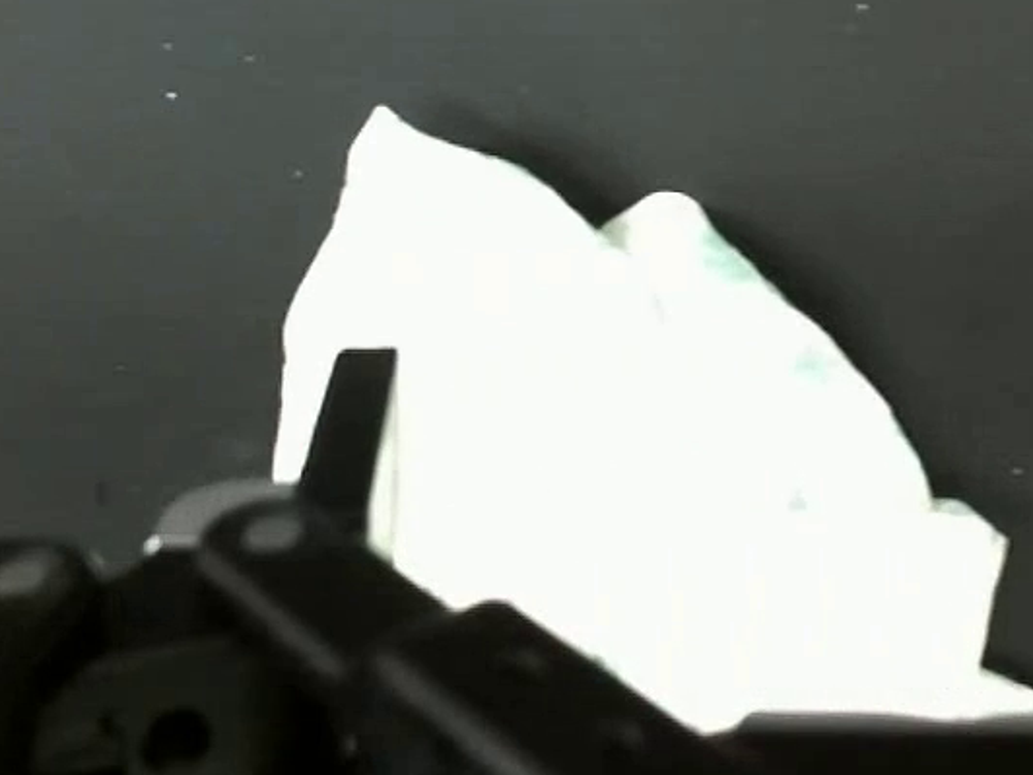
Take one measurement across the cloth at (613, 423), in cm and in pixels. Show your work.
Real size ≈ 18.1 cm
Edges: (310, 272), (989, 611)
Size in the image = √((989 - 310)² + (611 - 272)²) = 759 px
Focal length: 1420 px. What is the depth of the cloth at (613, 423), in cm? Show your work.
Distance from the camera = focal length · real size / size in the image = 1420 · 18.1 / 759 = 33.9 cm
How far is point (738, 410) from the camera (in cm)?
31.3
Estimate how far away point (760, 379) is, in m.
0.312
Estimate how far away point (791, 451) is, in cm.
31.4
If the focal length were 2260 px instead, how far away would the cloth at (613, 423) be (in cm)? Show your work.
Distance from the camera = focal length · real size / size in the image = 2260 · 18.1 / 759 = 53.9 cm
